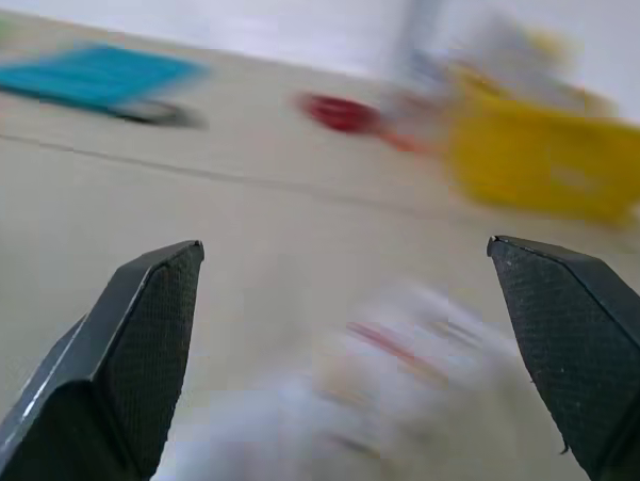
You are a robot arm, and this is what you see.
Please tell me the depth of pixel x=138, y=293 as seen from the camera.
Answer:
6.8 cm
Please tell me the depth of pixel x=371, y=359 as seen from the camera.
Answer:
16.7 cm
Please tell me the depth of pixel x=370, y=458 as seen from the camera.
Answer:
13.4 cm
